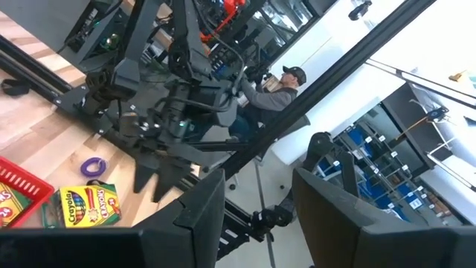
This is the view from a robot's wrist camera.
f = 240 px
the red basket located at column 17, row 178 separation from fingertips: 42 centimetres
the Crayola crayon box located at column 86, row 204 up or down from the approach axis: down
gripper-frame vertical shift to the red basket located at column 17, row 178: 12 centimetres down
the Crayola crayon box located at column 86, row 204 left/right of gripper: left
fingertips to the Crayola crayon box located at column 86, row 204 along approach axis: 26 centimetres
